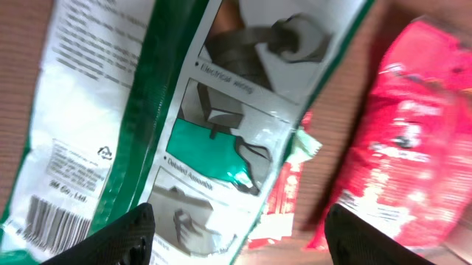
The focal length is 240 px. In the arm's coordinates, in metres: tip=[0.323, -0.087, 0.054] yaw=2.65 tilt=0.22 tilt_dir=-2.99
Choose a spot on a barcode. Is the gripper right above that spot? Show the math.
Barcode: at (56, 229)
Spot straight below the gripper: (227, 189)
Error right in the picture: about -0.096 m
Error up in the picture: about -0.035 m
Picture right, in the arm's axes = (cos(yaw), sin(yaw)) = (cos(2.65), sin(2.65)) = (-0.882, 0.472)
Picture up, in the arm's axes = (-sin(yaw), cos(yaw)) = (-0.472, -0.882)
Move = error right * picture right + error up * picture up = -0.096 * (-0.882, 0.472) + (-0.035) * (-0.472, -0.882) = (0.101, -0.014) m
Target = tip + move = (0.323, -0.087) + (0.101, -0.014) = (0.424, -0.101) m
Length of the move = sqrt(0.101^2 + (-0.014)^2) = 0.102 m
Lined up (within 0.02 m)? 0.102 >= 0.02, so no
